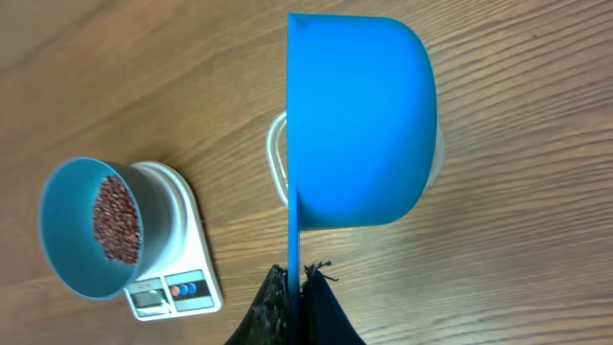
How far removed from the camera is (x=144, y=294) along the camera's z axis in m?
0.444

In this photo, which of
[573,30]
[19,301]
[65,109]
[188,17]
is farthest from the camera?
[19,301]

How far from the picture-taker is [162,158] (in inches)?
17.61

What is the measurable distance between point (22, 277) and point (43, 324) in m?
0.094

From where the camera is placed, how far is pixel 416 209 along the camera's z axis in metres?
0.340

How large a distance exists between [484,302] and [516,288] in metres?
0.034

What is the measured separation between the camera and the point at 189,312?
1.396ft

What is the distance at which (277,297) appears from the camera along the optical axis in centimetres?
7.1

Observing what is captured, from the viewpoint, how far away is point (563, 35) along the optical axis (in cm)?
29.2

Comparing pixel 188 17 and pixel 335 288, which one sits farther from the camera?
pixel 188 17

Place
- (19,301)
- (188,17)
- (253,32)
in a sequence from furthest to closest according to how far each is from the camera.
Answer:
(19,301), (188,17), (253,32)

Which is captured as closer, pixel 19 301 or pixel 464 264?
pixel 464 264

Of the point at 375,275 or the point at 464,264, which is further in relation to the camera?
the point at 375,275

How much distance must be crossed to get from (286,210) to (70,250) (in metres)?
0.287

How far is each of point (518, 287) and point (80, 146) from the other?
629mm

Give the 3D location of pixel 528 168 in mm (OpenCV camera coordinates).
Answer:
(222, -3, 305)

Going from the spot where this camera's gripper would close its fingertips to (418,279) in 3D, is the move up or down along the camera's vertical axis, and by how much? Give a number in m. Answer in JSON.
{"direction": "down", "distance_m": 0.085}

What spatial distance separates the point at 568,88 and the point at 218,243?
1.404 feet

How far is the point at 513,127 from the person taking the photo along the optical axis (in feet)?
1.009

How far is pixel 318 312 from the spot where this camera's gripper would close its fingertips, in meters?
0.031

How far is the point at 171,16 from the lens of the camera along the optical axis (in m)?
0.433

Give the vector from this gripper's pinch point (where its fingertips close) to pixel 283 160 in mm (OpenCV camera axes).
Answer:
(-21, -45, 223)

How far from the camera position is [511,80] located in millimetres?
307

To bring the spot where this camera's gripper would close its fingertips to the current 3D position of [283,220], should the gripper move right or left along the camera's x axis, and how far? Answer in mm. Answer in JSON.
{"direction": "left", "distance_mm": 25}

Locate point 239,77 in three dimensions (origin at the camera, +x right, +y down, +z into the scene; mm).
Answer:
(-83, -122, 403)

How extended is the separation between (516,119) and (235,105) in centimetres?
31.9

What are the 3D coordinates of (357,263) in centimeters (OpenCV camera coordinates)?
(6.3, 10.8, 36.3)
